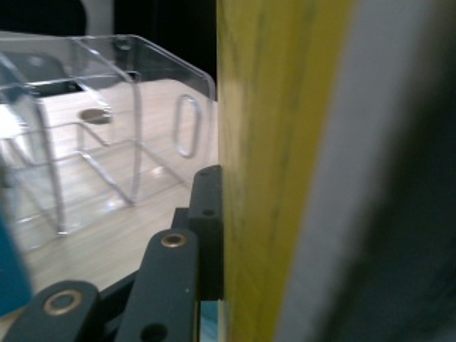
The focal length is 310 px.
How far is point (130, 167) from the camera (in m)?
0.404
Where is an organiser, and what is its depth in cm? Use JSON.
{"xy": [90, 153], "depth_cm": 40.8}
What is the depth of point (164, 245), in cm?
7.8
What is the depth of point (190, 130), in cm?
36.8
